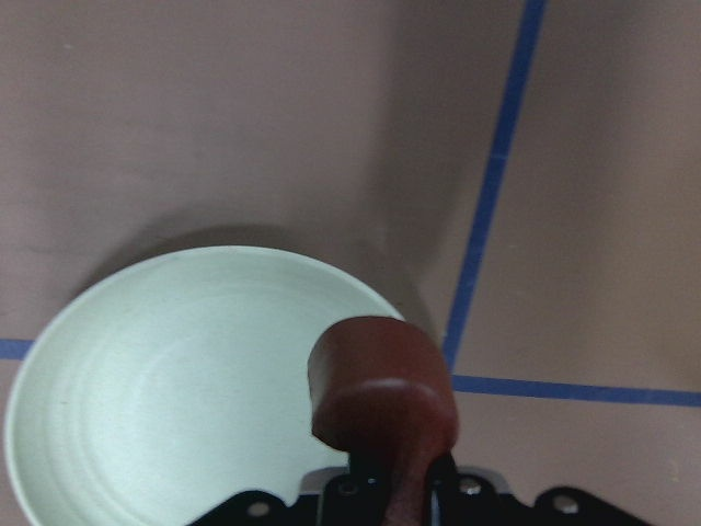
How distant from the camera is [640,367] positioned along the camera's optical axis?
0.293 metres

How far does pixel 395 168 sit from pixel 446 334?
3.65 inches

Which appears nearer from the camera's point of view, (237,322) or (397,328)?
(397,328)

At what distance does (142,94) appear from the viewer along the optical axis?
213 millimetres

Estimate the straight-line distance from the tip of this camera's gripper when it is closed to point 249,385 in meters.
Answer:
0.117

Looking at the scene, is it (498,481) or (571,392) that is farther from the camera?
(571,392)

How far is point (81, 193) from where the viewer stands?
221mm

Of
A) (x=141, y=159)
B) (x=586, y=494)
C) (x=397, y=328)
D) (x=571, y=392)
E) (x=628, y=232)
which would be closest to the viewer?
(x=586, y=494)

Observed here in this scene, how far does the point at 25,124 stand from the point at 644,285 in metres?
0.311

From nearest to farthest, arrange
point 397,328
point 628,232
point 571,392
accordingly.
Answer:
point 397,328, point 628,232, point 571,392

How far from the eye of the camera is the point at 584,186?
25.5 centimetres

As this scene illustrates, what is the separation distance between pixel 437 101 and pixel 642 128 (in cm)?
10.6

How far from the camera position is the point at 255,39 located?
0.213 meters

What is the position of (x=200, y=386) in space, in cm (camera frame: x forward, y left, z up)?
(25.3, 7.7, -6.2)

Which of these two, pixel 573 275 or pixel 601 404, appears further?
pixel 601 404

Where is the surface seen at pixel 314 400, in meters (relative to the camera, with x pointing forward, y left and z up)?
(0.144, 0.012, -0.039)

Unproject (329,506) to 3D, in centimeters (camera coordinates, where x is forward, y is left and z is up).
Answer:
(10.8, 0.6, -5.2)

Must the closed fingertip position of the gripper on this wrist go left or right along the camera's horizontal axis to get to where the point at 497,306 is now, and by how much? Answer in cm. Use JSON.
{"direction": "right", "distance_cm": 6.3}

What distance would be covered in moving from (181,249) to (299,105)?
0.085m

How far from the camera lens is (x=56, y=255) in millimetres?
228

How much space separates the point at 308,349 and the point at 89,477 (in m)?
0.127

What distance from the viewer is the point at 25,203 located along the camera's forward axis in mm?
219

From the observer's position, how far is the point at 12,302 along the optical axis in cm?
23.1

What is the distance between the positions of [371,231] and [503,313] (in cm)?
8.6

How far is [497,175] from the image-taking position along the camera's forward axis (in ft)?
0.809

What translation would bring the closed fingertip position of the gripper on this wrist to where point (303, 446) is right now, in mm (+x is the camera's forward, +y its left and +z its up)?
(111, 39, -40)

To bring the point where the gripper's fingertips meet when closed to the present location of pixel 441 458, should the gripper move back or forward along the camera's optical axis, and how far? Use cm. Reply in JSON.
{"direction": "back", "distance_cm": 2.4}
